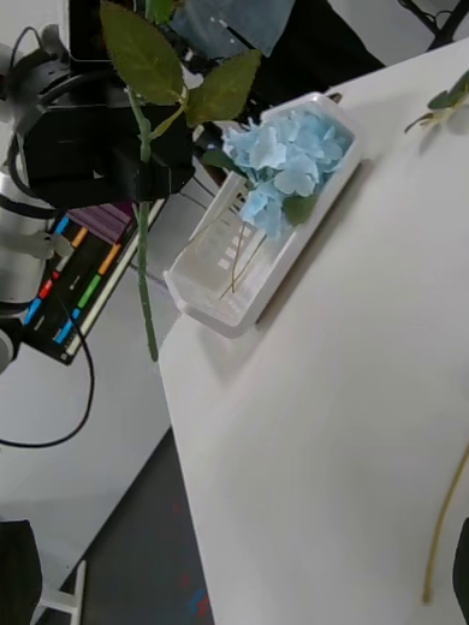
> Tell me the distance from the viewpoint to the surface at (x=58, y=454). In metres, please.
Approx. 2.791 metres
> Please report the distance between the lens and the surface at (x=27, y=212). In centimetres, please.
Approx. 48.1 centimetres
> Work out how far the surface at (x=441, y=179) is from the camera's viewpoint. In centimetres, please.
Approx. 51.2 centimetres
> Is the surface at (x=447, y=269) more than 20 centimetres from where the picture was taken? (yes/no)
Yes
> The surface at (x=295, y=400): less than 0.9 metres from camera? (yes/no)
Yes
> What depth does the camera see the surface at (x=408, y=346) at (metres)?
Approx. 0.431 metres
